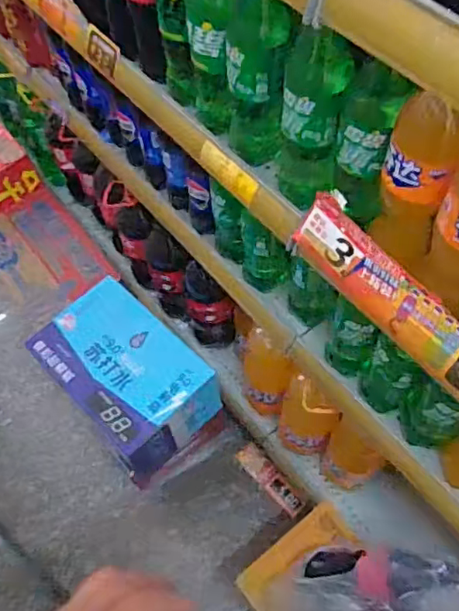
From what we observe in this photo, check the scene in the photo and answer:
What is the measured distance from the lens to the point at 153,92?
71.3 cm

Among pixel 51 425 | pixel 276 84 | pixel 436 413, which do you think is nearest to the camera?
pixel 276 84

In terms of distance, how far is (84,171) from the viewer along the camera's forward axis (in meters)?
1.308

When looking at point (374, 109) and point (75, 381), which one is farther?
point (75, 381)

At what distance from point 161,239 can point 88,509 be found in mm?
629

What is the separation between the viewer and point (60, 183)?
1467mm

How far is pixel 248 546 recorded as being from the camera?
124.6 centimetres

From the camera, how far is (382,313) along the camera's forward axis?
0.565 m

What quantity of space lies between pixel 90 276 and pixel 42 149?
1.125 ft

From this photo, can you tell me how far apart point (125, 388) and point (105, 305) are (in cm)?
19.4

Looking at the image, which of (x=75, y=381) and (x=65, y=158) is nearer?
(x=75, y=381)

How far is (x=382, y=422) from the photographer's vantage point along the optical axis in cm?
80.2

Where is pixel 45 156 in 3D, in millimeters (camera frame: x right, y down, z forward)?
(-455, -370, 1424)

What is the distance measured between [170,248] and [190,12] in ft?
1.896

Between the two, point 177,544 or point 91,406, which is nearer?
point 91,406

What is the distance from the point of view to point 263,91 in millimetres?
571

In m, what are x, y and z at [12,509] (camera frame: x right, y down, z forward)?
(-0.493, 0.462, 1.303)

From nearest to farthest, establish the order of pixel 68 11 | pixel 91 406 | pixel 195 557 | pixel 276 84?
pixel 276 84
pixel 68 11
pixel 91 406
pixel 195 557

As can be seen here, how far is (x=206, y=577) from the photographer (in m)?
1.210

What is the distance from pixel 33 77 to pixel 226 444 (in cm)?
90.7

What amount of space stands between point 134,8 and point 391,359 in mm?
517

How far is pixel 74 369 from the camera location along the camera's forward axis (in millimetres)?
1069

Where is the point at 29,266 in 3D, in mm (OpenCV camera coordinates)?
(-476, -94, 1374)
